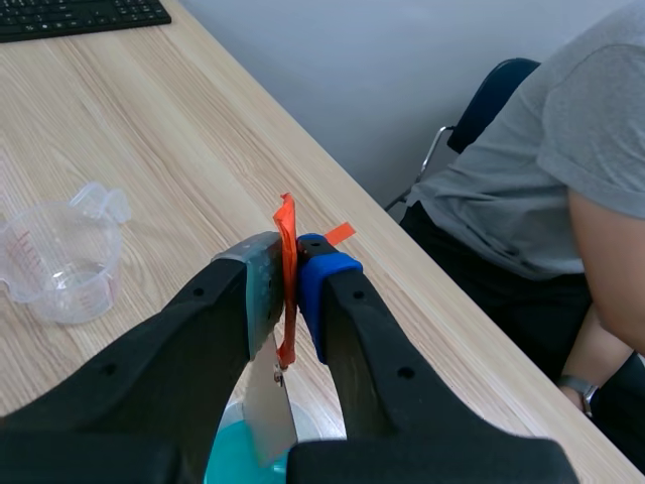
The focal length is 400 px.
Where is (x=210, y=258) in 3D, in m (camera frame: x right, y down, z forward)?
(-0.135, 0.021, 0.452)

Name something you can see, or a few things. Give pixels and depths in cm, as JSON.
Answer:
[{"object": "thin orange tag", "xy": [287, 273], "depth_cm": 12.3}]

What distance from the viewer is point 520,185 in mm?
633

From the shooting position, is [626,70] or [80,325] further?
[626,70]

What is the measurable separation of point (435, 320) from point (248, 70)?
2.276 ft

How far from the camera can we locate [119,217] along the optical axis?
1.384 feet

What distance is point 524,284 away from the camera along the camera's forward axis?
0.751 meters

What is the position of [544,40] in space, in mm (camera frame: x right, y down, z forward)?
(452, -417, 814)

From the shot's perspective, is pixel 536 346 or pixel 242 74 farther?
pixel 536 346

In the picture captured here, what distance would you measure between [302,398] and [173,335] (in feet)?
1.156

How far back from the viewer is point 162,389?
0.226 feet

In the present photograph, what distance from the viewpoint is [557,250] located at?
64.4 centimetres

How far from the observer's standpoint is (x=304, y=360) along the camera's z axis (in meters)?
0.416

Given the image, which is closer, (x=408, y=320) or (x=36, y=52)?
(x=408, y=320)

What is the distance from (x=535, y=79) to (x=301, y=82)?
19.51 inches

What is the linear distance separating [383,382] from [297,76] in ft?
3.013

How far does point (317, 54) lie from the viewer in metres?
0.849

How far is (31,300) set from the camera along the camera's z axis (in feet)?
1.005
